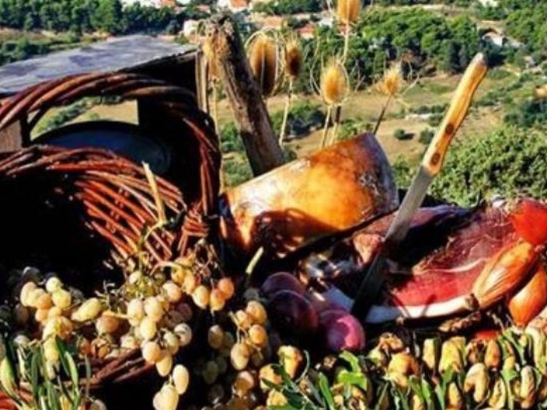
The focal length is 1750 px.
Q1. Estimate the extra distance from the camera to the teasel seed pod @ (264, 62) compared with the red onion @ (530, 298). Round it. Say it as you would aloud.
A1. Thirty-four centimetres.

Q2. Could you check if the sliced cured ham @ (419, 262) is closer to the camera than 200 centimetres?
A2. Yep.

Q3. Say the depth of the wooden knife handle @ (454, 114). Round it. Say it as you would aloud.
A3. One hundred sixty-six centimetres.

